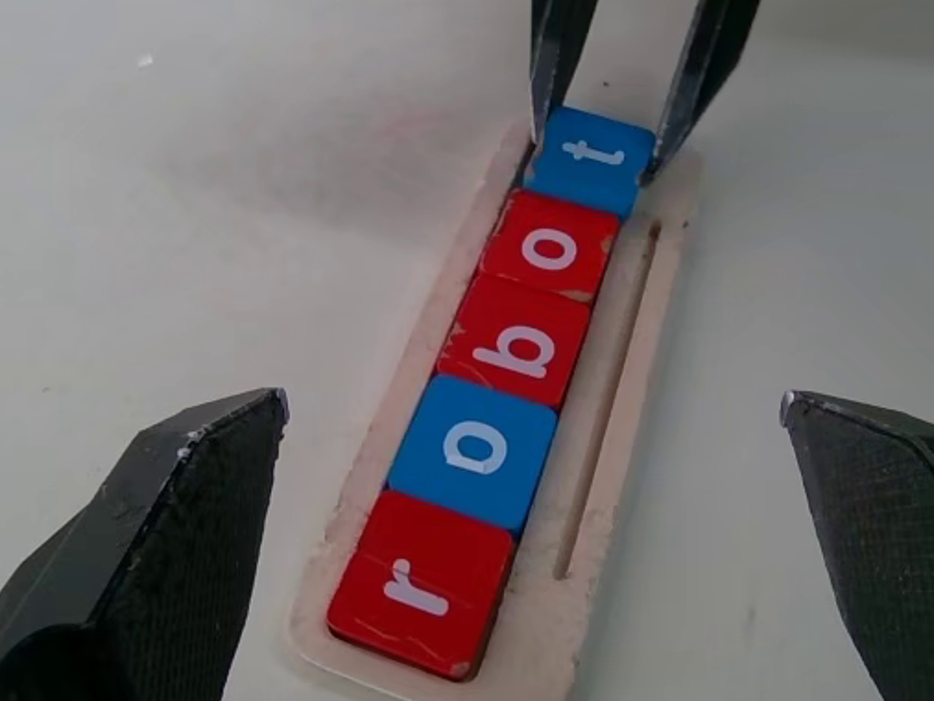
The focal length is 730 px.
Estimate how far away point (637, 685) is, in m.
0.15
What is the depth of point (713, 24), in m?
0.19
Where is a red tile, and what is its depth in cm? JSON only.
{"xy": [550, 246], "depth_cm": 19.8}
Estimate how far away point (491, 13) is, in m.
0.27
